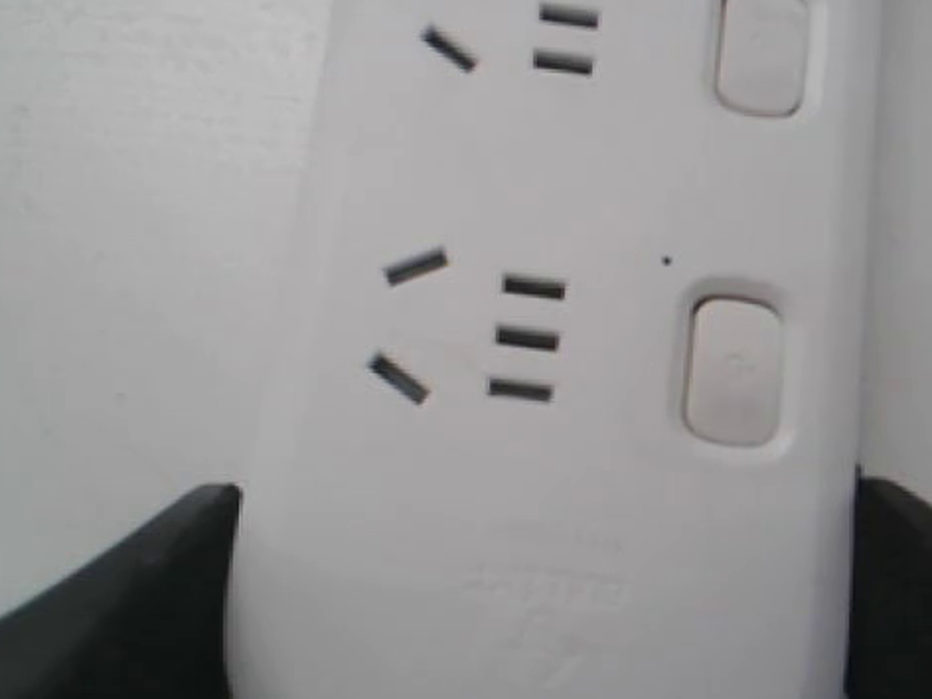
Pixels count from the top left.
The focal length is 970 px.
jaw alignment to the power strip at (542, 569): left: 0.1 cm and up: 1.2 cm
